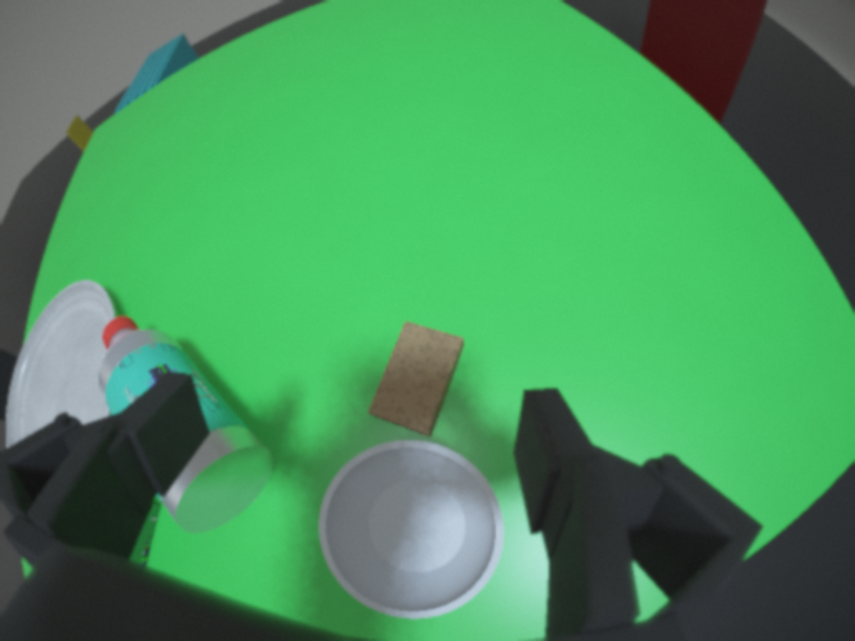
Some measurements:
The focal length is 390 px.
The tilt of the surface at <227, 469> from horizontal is 90°.
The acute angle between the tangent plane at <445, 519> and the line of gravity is 90°.
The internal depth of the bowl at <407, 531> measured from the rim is 2.1 cm.
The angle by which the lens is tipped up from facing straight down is 25°.
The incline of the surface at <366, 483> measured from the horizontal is 52°.
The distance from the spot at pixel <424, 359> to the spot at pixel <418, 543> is 9.3 cm.
